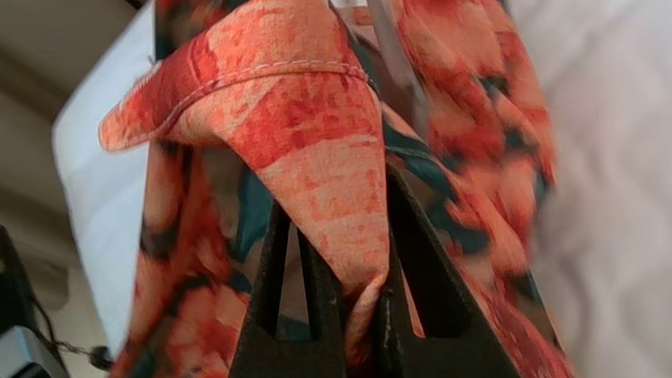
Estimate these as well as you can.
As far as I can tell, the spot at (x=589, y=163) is 354 mm from the camera.
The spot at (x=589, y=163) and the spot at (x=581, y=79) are 65 mm apart.
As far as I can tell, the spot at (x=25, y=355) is 534 mm from the camera.
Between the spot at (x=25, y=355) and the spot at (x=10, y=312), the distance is 84 mm.
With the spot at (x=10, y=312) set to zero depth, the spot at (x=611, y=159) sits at -244 mm.
